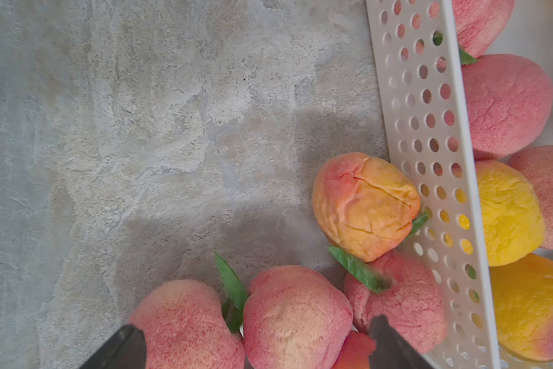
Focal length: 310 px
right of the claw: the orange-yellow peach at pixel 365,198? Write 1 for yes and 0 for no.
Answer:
1
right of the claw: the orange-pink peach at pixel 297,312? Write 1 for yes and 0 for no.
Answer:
1
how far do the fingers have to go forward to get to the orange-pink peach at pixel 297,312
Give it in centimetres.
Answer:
It's 5.5 centimetres.
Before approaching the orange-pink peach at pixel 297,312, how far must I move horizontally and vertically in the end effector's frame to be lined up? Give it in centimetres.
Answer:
The gripper should go 2.0 centimetres to the right and 6.1 centimetres down.
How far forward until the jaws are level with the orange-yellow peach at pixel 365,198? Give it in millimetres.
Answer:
About 98 millimetres, forward only.
